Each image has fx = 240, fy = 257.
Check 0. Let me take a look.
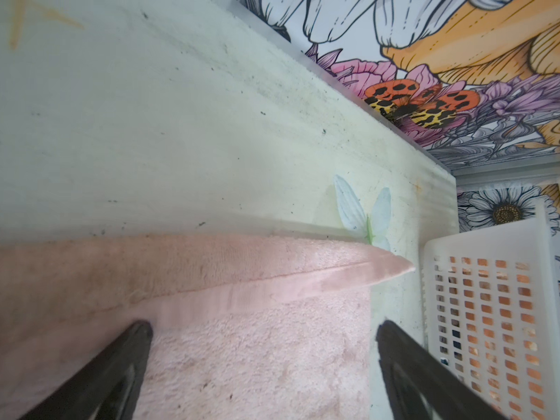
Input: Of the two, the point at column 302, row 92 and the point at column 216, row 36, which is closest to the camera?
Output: the point at column 216, row 36
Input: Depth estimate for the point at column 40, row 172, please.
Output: approximately 76 millimetres
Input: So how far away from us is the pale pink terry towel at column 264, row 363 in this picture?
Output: approximately 138 millimetres
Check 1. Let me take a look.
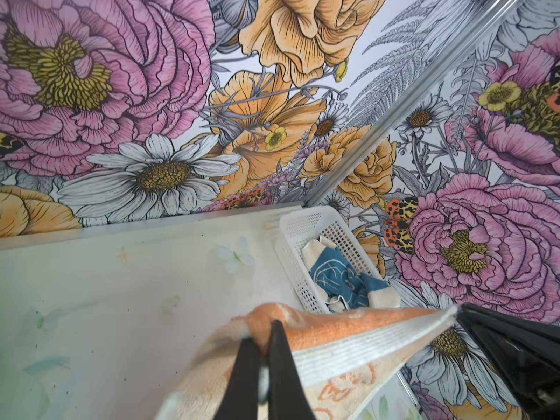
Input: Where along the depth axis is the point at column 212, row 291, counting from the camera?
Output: approximately 523 millimetres
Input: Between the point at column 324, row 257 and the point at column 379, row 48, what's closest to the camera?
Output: the point at column 379, row 48
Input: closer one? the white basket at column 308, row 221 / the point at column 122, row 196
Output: the point at column 122, row 196
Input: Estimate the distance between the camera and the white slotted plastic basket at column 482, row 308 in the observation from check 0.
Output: approximately 253 millimetres
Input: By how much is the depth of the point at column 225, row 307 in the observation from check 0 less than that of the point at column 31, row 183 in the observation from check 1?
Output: 219 millimetres
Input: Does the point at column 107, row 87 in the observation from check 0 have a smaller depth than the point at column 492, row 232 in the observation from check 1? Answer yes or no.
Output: yes
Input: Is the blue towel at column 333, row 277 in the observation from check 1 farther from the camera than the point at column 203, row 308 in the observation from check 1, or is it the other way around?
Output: the blue towel at column 333, row 277 in the observation from check 1
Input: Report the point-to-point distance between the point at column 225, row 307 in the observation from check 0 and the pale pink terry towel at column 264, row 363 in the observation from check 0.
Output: approximately 43 millimetres
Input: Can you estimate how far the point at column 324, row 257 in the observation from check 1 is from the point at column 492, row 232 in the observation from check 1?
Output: approximately 393 millimetres
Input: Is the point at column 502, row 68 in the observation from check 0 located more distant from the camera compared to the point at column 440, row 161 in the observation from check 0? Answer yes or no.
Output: no
